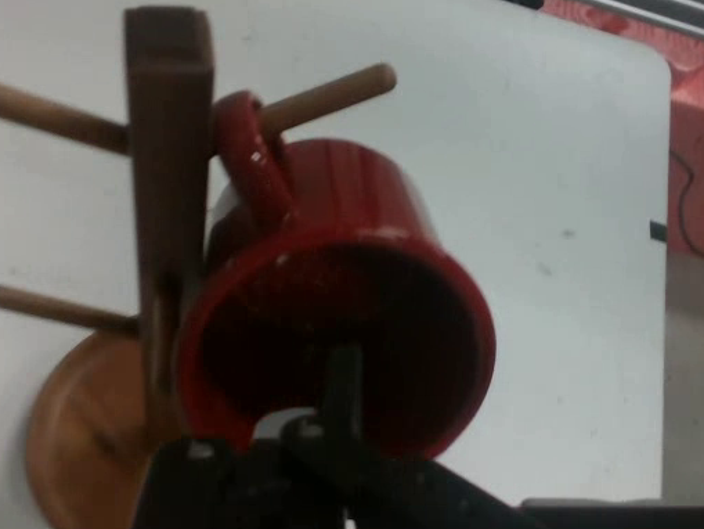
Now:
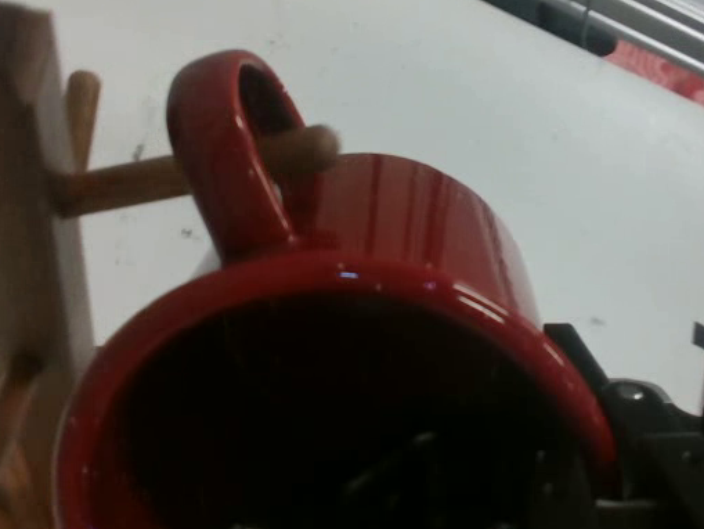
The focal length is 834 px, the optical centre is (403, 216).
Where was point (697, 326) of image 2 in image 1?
[653, 224]
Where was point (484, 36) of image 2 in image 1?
[430, 7]
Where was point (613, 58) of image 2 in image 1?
[543, 11]
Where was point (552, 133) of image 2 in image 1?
[503, 82]
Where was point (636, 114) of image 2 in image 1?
[573, 55]
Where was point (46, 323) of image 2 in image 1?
[186, 248]
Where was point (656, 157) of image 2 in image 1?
[595, 89]
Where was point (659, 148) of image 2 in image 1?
[596, 82]
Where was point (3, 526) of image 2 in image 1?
[114, 466]
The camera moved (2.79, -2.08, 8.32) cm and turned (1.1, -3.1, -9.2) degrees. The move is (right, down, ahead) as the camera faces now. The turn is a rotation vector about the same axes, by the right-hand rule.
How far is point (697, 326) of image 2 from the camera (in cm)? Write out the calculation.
In image 1: (653, 224)
Lens distortion: small
Corrected for the turn = (653, 224) rotated by (-1.1, 3.1, 9.2) degrees = (697, 285)
Shift in y = 285 - 326 = -41 px
Pixels from centre = 285 - 216 = 69 px
Depth = (focal length * move down - pixels from centre * move ahead) / shift = (834 * (-2.08) - 69 * 8.32) / (-41) = (-1734.72 - 574.08) / (-41) = -2308.8 / (-41) = 56.3 cm
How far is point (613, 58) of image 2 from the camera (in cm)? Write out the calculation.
In image 1: (543, 11)
Lens distortion: small
Corrected for the turn = (543, 11) rotated by (-1.1, 3.1, 9.2) degrees = (619, 54)
Shift in x = 619 - 613 = 6 px, too small to triangulate
Depth by eye ~ 100.4 cm
